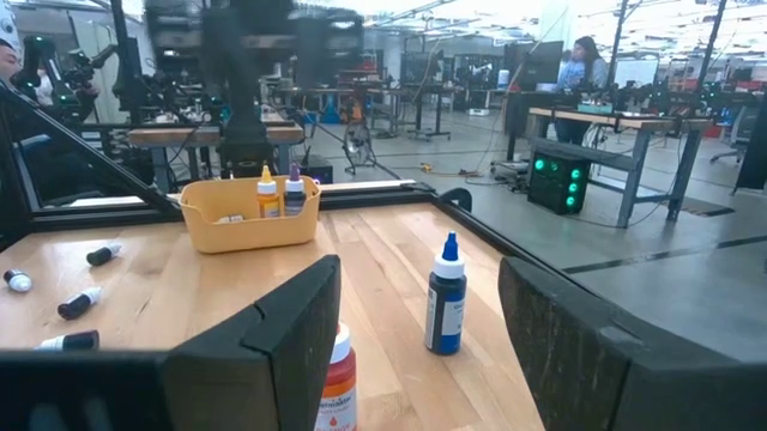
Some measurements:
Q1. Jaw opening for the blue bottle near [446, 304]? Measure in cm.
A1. 3.4 centimetres.

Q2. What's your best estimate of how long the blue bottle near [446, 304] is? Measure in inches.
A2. 4.7 inches.

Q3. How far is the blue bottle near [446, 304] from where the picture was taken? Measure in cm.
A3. 35.7 centimetres.

